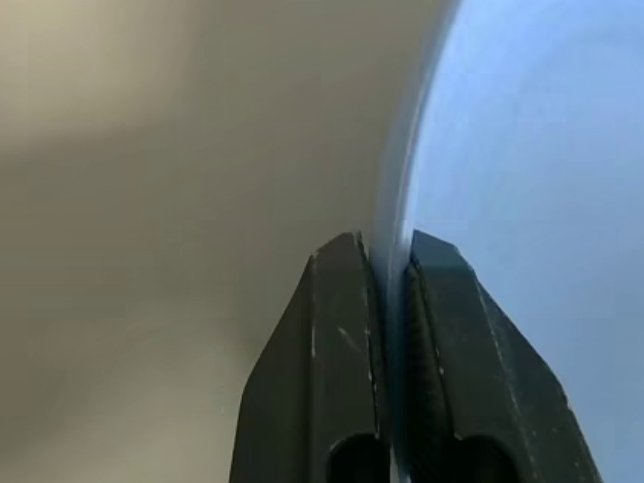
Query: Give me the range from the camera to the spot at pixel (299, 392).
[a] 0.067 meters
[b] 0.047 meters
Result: [a]
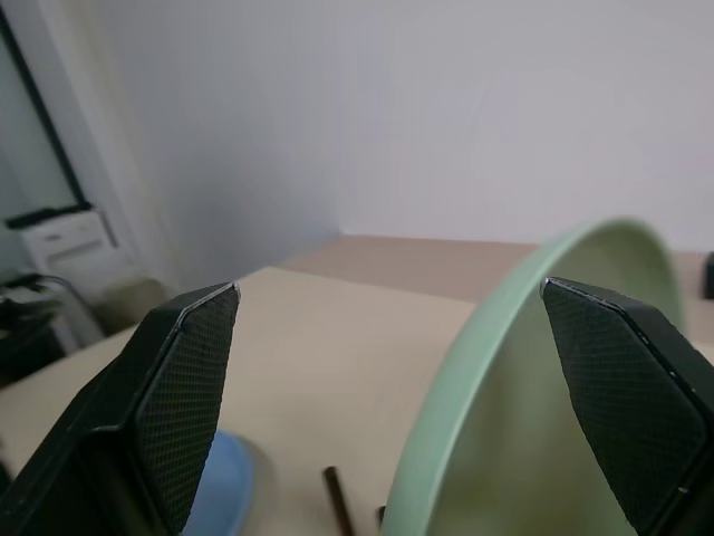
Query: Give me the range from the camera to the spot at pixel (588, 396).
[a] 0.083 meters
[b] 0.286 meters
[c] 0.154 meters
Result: [a]
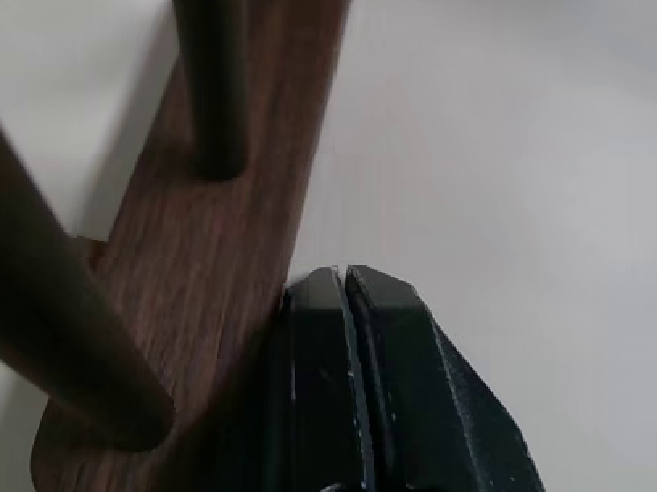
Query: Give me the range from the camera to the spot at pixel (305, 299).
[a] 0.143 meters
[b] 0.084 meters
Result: [b]
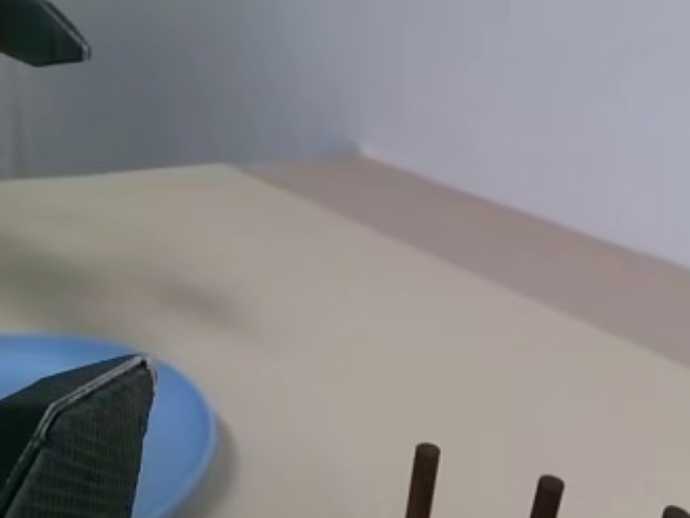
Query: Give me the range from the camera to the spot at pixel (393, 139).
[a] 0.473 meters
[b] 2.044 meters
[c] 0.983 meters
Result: [c]
